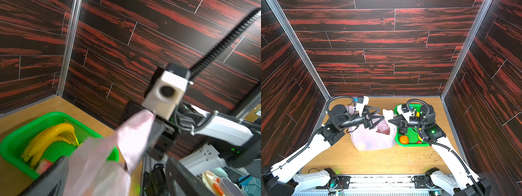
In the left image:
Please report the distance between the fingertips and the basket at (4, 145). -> 42.7 cm
